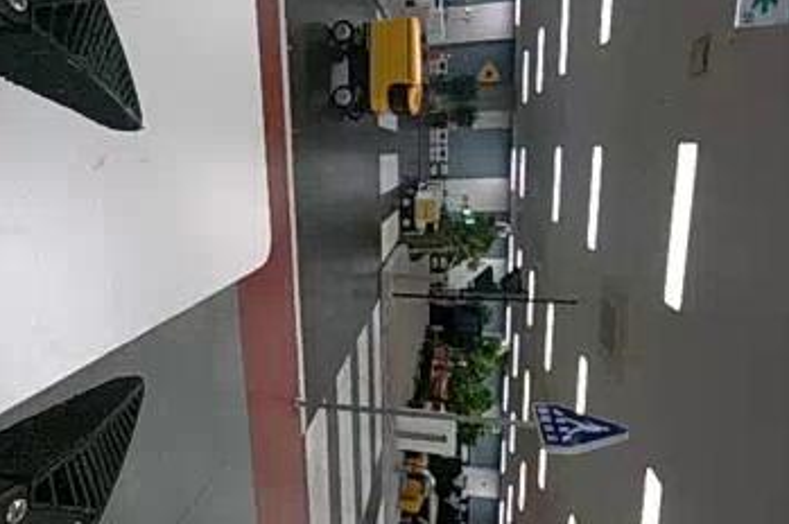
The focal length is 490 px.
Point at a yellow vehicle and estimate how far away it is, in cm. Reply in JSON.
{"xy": [378, 48], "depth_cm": 398.2}
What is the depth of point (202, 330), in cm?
213.0
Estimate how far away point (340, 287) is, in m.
4.584
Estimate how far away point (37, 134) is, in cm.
30.4
